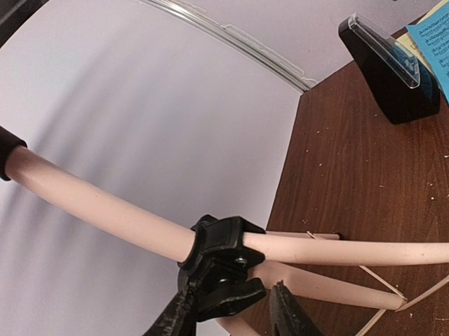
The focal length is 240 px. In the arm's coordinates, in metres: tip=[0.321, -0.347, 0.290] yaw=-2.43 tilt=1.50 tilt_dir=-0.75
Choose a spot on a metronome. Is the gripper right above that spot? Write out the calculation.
Metronome: at (404, 89)
Where the gripper would land: (233, 295)
Offset right in the image: about 0.187 m
Offset up in the image: about 0.260 m
Image right, in the arm's axes = (cos(yaw), sin(yaw)) = (cos(-2.43), sin(-2.43)) = (-0.757, -0.653)
Image up, in the arm's axes = (-sin(yaw), cos(yaw)) = (0.653, -0.757)
Move = offset right * image right + offset up * image up = 0.187 * (-0.757, -0.653) + 0.260 * (0.653, -0.757) = (0.028, -0.319) m
Target = tip + move = (0.321, -0.347) + (0.028, -0.319) = (0.349, -0.666) m
Distance to move = sqrt(0.028^2 + (-0.319)^2) = 0.320 m
Lined up (within 0.02 m)? 0.320 >= 0.02, so no
